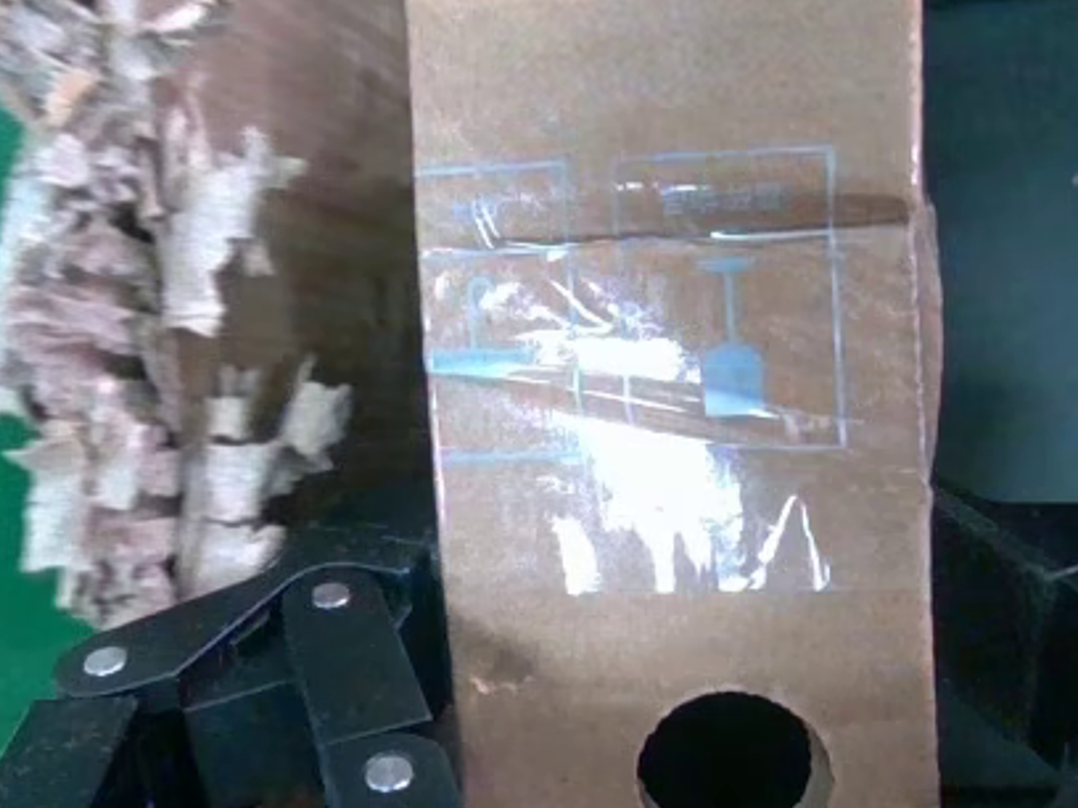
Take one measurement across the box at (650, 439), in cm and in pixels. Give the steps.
Physical span: about 5.6 cm
Endpoints: (434, 452), (935, 422)
Apparent span = sqrt((935 - 434)^2 + (452 - 422)^2) = 502 px
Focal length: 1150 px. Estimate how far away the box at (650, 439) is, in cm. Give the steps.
Distance from the camera = focal length * physical span / apparent span = 1150 * 5.6 / 502 = 12.8 cm
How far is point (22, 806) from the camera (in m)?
0.09
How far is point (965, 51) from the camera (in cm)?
31.2
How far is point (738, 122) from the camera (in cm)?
12.4
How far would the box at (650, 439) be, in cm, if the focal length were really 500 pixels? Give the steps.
Distance from the camera = focal length * physical span / apparent span = 500 * 5.6 / 502 = 5.6 cm
